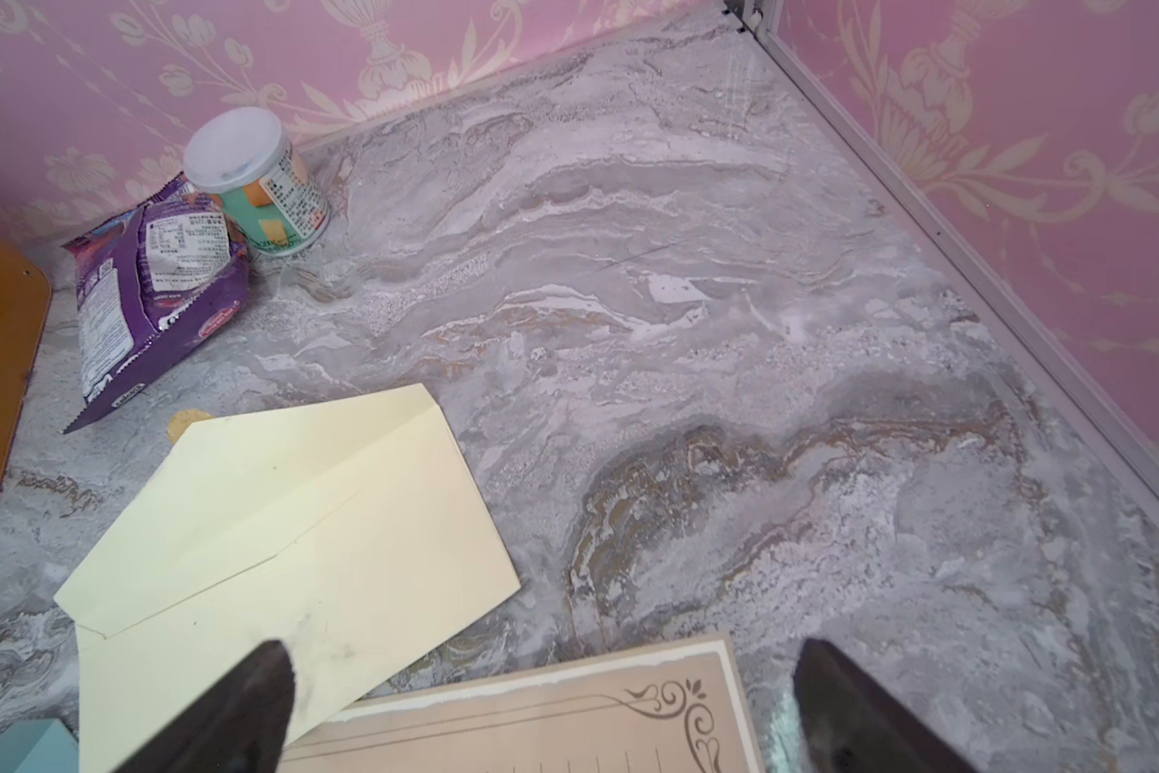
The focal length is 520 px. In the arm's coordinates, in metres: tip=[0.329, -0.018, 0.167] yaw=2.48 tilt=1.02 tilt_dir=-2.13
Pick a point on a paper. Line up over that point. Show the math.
Paper: pixel (607, 749)
Going straight down, the gripper lands at: (600, 697)
Gap right in the image: about 0.002 m
Gap up in the image: about -0.017 m
Image right, in the arm's axes = (cos(yaw), sin(yaw)) = (cos(2.48), sin(2.48)) = (-0.789, 0.614)
Image up, in the arm's axes = (-sin(yaw), cos(yaw)) = (-0.614, -0.789)
Move = gap right * image right + gap up * image up = 0.002 * (-0.789, 0.614) + (-0.017) * (-0.614, -0.789) = (0.009, 0.015) m
New position = tip + move = (0.329, -0.018) + (0.009, 0.015) = (0.338, -0.003) m
Length of the move = sqrt(0.009^2 + 0.015^2) = 0.017 m
Lined up already (within 0.02 m)? 0.017 < 0.02, so yes
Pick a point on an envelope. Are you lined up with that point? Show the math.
Envelope: pixel (308, 530)
Going straight down, the gripper lands at: (600, 697)
Gap right in the image: about -0.155 m
Gap up in the image: about 0.073 m
Image right, in the arm's axes = (cos(yaw), sin(yaw)) = (cos(2.48), sin(2.48)) = (-0.789, 0.614)
Image up, in the arm's axes = (-sin(yaw), cos(yaw)) = (-0.614, -0.789)
Move = gap right * image right + gap up * image up = -0.155 * (-0.789, 0.614) + 0.073 * (-0.614, -0.789) = (0.077, -0.153) m
New position = tip + move = (0.329, -0.018) + (0.077, -0.153) = (0.406, -0.171) m
Length of the move = sqrt(0.077^2 + (-0.153)^2) = 0.171 m
Lined up (within 0.02 m)? 0.171 >= 0.02, so no
